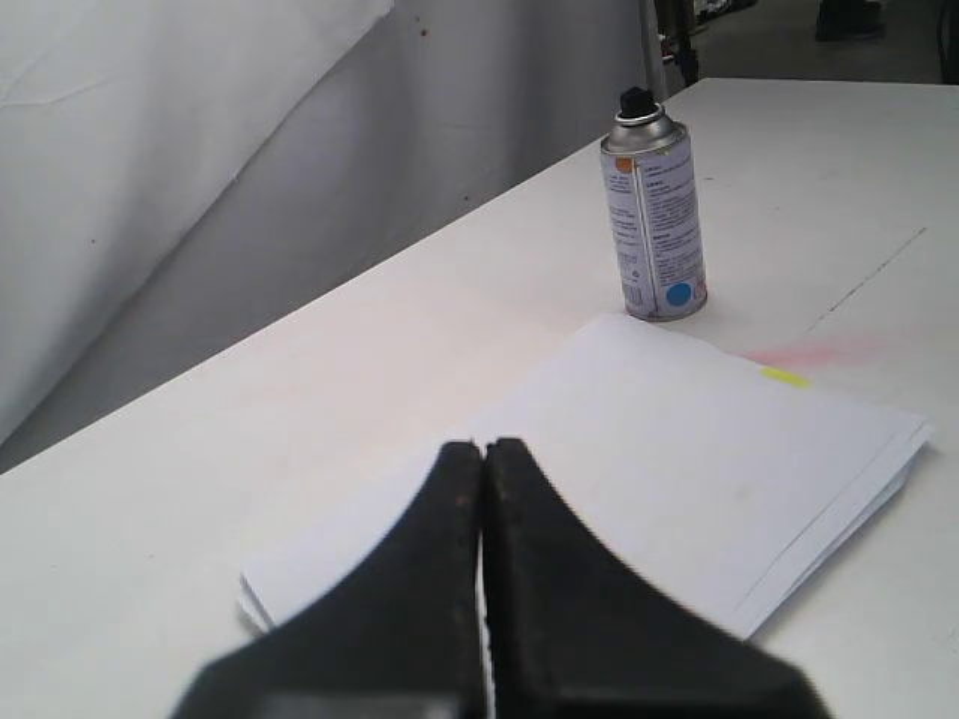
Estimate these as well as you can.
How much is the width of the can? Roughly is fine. 6 centimeters.
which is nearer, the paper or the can The paper.
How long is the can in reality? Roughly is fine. 16 centimeters.
